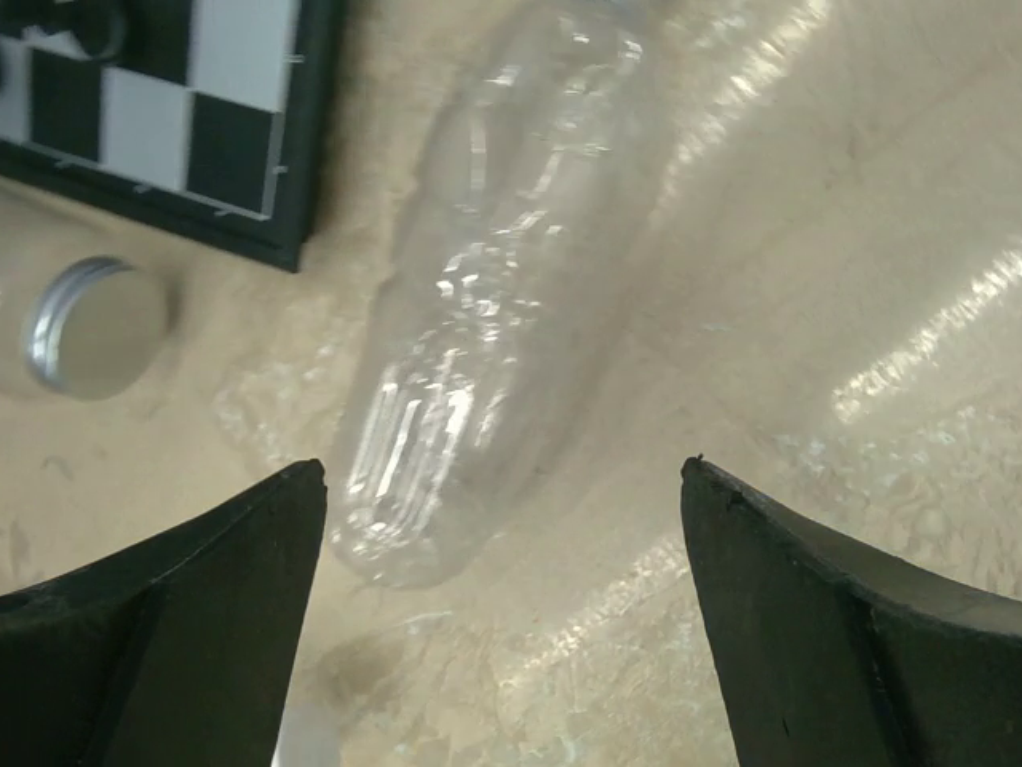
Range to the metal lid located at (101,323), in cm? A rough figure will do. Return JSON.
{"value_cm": 25}
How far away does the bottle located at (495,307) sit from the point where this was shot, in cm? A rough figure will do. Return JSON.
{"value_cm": 20}
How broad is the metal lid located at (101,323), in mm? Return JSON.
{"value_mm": 49}
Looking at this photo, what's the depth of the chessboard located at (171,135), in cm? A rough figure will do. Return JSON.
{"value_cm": 24}
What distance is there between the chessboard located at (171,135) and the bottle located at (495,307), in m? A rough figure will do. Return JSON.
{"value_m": 0.14}
